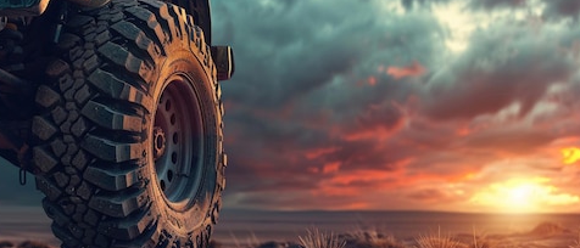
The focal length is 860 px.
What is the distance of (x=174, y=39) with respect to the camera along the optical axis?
6.89 meters

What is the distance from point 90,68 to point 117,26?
430 millimetres

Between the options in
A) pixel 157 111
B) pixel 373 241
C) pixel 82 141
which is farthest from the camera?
pixel 373 241

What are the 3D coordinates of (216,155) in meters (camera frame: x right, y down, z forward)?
(-0.68, 0.29, 7.90)

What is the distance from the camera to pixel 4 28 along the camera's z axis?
6.09m

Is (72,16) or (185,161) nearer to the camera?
(72,16)

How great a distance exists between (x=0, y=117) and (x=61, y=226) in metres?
0.99

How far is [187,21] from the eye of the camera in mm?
7448

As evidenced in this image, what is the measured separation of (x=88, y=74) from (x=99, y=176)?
72cm

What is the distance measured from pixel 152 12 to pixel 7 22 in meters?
1.14

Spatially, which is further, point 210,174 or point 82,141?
point 210,174

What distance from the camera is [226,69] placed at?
8.84m

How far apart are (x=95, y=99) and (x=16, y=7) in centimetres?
83

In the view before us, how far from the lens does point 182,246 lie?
6995mm

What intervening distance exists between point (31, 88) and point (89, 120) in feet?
2.09

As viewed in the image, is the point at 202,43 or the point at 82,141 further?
the point at 202,43

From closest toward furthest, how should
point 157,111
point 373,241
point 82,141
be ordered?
1. point 82,141
2. point 157,111
3. point 373,241

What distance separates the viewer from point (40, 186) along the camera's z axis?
242 inches

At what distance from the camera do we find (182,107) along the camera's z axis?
755 cm

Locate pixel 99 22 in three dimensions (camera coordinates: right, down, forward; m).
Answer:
(-1.40, -0.75, 6.34)

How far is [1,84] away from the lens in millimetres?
6342

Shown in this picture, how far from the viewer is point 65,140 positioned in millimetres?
5991

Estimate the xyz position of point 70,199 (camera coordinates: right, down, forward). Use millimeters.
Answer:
(-1571, 544, 6153)
